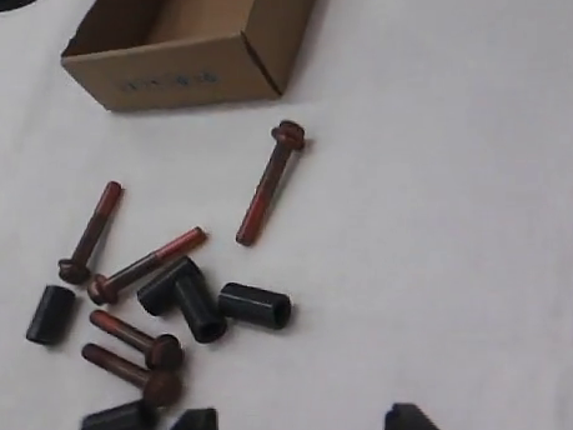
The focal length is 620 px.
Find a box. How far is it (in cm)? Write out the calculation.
Location: (156, 80)
Edge pixels: (65, 50), (298, 50)
Span in pixels = 298 - 65 = 233 px
Physical span ≈ 14.8 cm
Distance from the camera = focal length * physical span / span in pixels = 620 * 14.8 / 233 = 39.4 cm
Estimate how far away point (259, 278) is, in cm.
30.6
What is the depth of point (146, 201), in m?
0.36
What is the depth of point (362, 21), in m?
0.36
